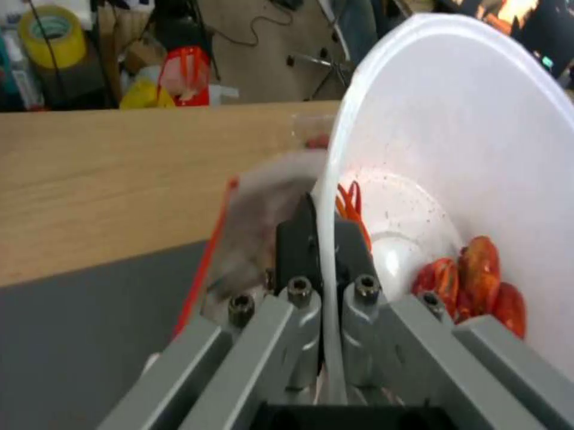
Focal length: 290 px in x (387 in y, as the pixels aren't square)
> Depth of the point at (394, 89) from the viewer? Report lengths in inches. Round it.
The camera is 7 inches from the point at (394, 89).
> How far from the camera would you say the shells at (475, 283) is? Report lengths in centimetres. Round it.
It's roughly 20 centimetres from the lens.
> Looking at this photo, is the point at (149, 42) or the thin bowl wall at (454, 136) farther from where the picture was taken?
It's the point at (149, 42).
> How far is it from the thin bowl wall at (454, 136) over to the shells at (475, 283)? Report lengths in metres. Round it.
Roughly 0.08 metres.
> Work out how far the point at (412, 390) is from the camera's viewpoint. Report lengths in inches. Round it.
3 inches from the camera.
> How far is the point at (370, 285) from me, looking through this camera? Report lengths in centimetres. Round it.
11 centimetres from the camera.
